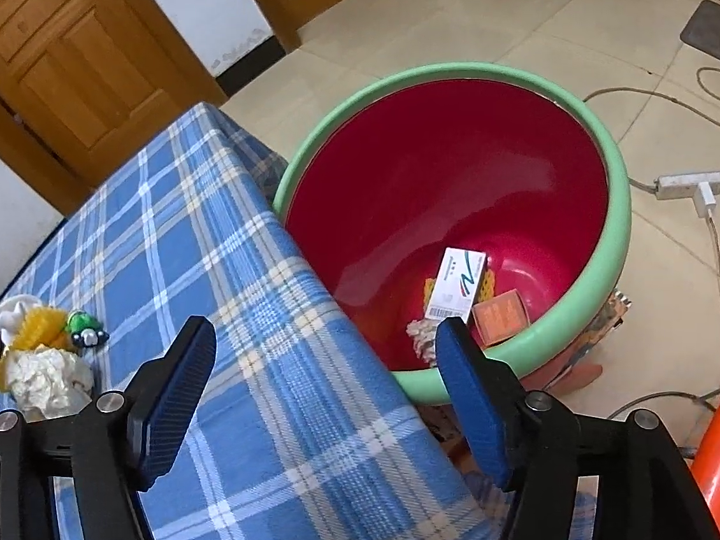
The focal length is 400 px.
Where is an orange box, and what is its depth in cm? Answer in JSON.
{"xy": [501, 316], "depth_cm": 34.6}
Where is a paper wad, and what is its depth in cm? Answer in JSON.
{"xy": [421, 335], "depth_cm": 38.8}
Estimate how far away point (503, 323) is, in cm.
34.2
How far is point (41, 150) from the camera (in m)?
1.55
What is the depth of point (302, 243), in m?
0.31
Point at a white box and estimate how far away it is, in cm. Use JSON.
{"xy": [459, 281], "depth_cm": 41.0}
